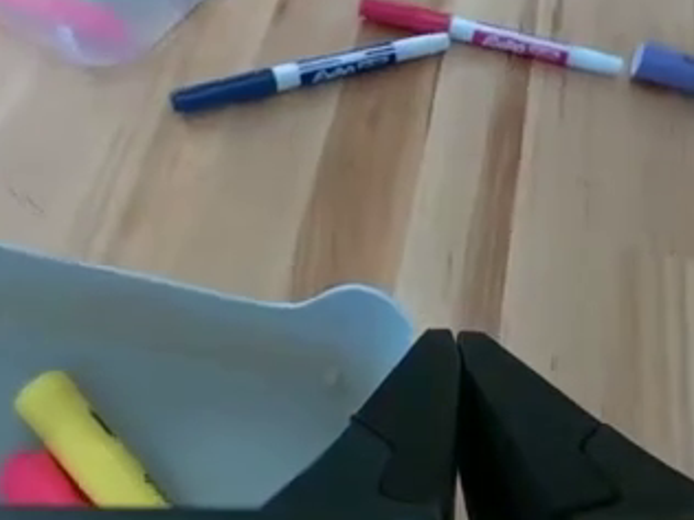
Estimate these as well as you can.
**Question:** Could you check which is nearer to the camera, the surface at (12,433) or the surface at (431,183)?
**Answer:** The surface at (12,433)

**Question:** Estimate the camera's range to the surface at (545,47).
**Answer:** 350 mm

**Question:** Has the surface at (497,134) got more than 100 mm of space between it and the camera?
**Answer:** Yes

